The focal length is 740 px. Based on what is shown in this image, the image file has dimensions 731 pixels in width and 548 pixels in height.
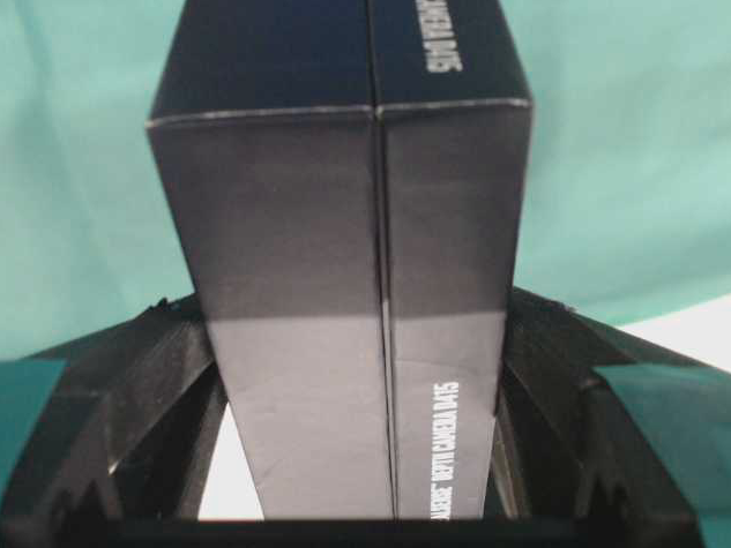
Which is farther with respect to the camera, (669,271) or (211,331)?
(669,271)

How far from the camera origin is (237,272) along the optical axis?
12.1cm

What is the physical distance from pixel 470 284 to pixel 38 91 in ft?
1.103

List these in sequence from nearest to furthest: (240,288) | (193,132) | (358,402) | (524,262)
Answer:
1. (193,132)
2. (240,288)
3. (358,402)
4. (524,262)

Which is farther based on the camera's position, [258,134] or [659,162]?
[659,162]

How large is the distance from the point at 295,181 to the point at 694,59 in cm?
37.8

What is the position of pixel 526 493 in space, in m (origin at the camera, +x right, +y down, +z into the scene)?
(0.029, 0.040, 0.133)

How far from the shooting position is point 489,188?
0.109m

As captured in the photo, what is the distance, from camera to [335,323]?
0.130 m

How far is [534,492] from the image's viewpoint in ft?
0.425

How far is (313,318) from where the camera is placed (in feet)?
0.423

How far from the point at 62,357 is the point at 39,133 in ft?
1.072

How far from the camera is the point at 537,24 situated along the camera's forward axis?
393 mm

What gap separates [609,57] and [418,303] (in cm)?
33.2

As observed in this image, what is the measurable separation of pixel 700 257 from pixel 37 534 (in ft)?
1.602

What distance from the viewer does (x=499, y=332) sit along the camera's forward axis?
13.2 cm

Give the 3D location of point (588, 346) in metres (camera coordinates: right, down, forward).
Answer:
(0.034, 0.011, 0.114)

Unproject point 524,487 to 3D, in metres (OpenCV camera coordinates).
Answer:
(0.029, 0.039, 0.133)

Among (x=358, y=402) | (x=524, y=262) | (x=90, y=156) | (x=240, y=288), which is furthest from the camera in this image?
(x=524, y=262)

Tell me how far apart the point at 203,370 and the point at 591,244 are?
381mm

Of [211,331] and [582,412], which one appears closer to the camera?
[582,412]

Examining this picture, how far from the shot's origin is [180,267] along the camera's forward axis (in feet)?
1.479

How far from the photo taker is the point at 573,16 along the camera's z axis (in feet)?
1.289
